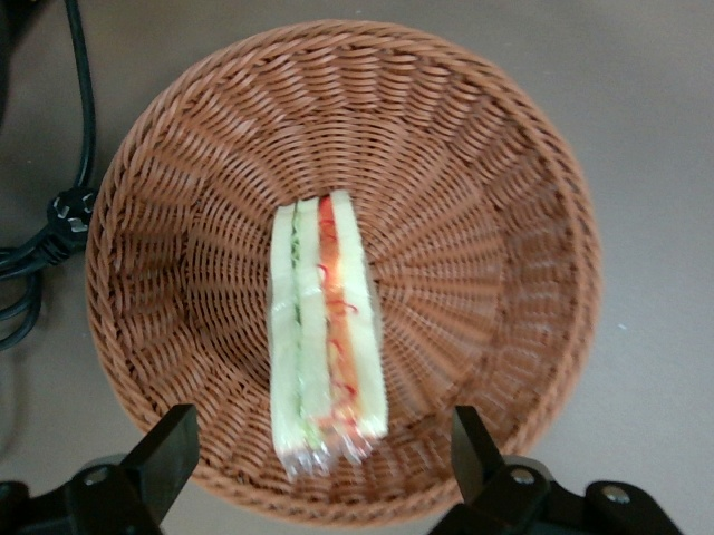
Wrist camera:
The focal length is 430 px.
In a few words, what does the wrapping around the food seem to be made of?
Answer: Clear, thin plastic
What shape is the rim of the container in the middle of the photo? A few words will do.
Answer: Round, roughly circular
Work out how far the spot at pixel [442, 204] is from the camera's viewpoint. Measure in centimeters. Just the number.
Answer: 27.9
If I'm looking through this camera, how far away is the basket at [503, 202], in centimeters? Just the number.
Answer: 27.8
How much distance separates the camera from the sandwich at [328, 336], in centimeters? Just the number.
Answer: 20.3
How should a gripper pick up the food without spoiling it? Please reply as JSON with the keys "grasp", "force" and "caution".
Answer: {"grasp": "close the fingers across its narrow width, near the middle of its length", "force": "gentle", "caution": "avoid squashing the soft bread or tearing the wrapper"}
